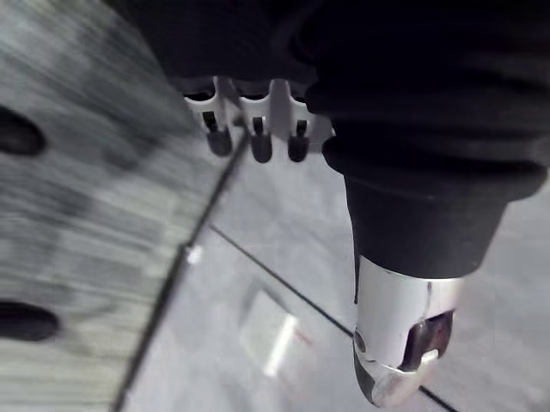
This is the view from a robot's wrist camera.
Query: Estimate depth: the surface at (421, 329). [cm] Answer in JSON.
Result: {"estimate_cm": 9.2}
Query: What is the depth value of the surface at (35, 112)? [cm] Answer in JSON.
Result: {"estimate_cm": 45.3}
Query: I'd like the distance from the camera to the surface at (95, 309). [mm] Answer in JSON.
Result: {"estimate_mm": 588}
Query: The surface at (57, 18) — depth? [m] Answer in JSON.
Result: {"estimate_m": 0.438}
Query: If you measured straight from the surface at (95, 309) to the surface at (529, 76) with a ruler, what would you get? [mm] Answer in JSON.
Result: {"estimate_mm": 752}
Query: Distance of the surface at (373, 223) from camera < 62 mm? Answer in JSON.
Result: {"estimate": false}
